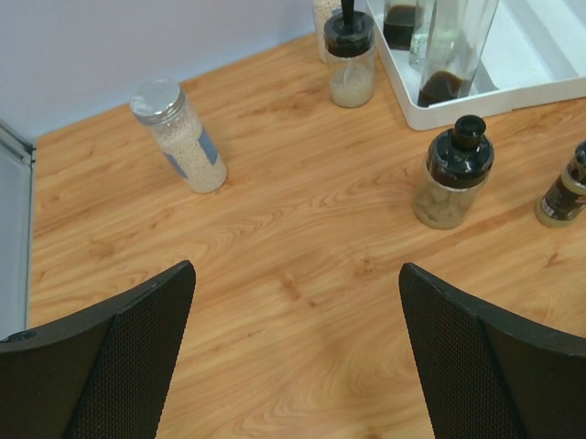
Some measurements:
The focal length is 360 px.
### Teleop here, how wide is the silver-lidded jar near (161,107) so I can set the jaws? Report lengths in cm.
5.6

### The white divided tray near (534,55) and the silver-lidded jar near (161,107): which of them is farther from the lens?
white divided tray

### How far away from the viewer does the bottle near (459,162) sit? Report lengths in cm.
32.1

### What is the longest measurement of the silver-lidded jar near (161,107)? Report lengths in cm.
15.5

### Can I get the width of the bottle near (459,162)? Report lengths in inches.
2.3

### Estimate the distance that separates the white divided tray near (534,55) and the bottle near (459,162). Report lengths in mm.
325

